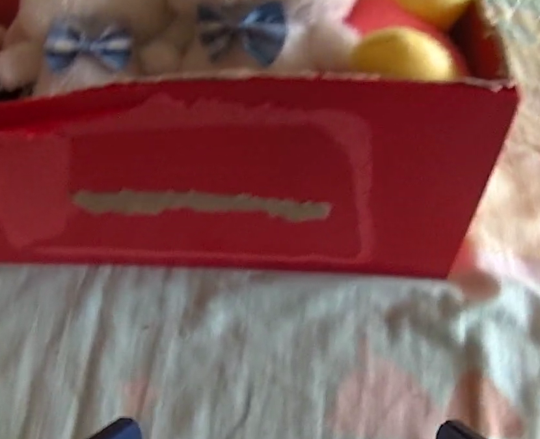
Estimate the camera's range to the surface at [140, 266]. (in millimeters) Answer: 267 millimeters
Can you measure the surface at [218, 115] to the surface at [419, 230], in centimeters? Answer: 10.6 centimeters
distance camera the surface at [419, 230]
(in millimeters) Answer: 215 millimeters
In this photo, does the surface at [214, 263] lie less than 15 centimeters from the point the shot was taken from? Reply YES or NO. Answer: NO
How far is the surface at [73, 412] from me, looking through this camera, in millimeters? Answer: 220 millimeters
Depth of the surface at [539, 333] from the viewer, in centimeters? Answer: 22.2 centimeters
